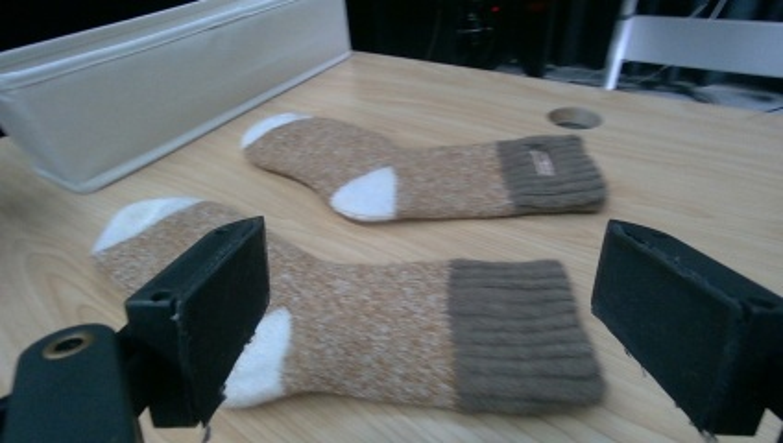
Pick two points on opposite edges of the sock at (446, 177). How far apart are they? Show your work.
Actual size ~ 28.9 cm
Edge pixels: (250, 161), (605, 190)
Size in pixels = sqrt((605 - 250)**2 + (190 - 161)**2) = 356 px
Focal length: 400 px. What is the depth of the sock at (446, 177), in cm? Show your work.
Depth = focal length * actual size / size in pixels = 400 * 28.9 / 356 = 32.5 cm
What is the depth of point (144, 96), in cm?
37.1
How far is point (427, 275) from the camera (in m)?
0.230
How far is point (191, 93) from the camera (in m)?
0.408
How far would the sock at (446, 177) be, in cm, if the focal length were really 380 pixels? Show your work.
Depth = focal length * actual size / size in pixels = 380 * 28.9 / 356 = 30.8 cm
